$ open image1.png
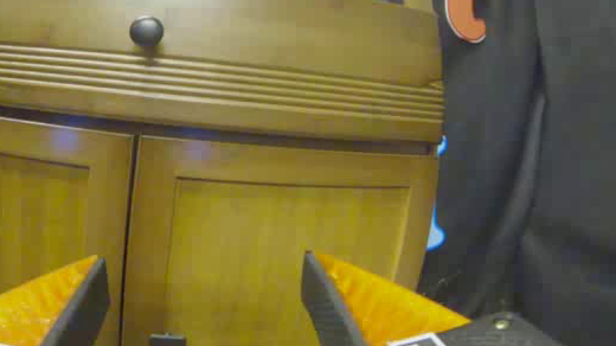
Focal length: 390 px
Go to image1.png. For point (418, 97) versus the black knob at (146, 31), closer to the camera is the black knob at (146, 31).
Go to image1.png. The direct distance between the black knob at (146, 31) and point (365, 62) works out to 19 cm.
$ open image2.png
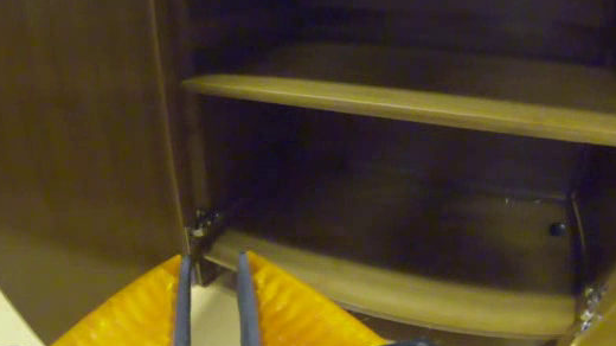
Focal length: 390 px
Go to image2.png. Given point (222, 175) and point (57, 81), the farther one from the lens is point (222, 175).
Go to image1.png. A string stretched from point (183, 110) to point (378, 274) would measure 24 cm.
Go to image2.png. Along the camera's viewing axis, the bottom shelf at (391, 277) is 51 cm out.
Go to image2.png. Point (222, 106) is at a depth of 49 cm.
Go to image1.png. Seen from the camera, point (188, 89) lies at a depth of 26 cm.
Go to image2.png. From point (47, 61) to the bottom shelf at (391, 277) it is 50 cm.
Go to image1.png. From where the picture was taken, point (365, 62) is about 32 cm away.
